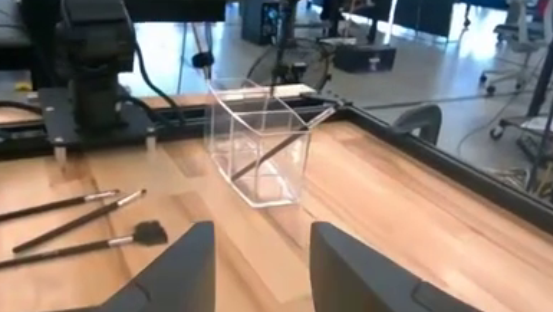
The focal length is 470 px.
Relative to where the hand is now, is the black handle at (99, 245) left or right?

Left

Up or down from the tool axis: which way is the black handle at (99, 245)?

Down

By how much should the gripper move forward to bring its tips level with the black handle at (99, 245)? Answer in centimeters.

24.4 centimeters

